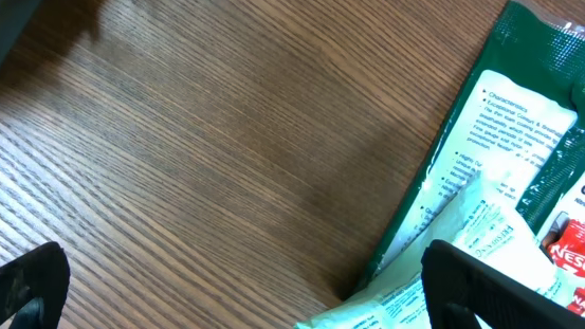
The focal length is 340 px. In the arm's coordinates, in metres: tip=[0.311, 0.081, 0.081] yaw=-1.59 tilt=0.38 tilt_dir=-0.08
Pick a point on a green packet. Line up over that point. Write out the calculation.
Green packet: at (513, 127)
Going straight down, the gripper lands at: (241, 188)
Error right in the image ≈ 0.139 m
Error up in the image ≈ 0.035 m
Image right, in the arm's axes = (cos(yaw), sin(yaw)) = (cos(-1.59), sin(-1.59)) = (-0.019, -1.000)
Image up, in the arm's axes = (-sin(yaw), cos(yaw)) = (1.000, -0.019)
Move = error right · image right + error up · image up = 0.139 · (-0.019, -1.000) + 0.035 · (1.000, -0.019) = (0.032, -0.140) m
Goal = tip + move = (0.311, 0.081) + (0.032, -0.140) = (0.343, -0.059) m
Length of the move = √(0.032² + (-0.140)²) = 0.144 m
Lined up before moving (within 0.02 m)? 0.144 ≥ 0.02, so no
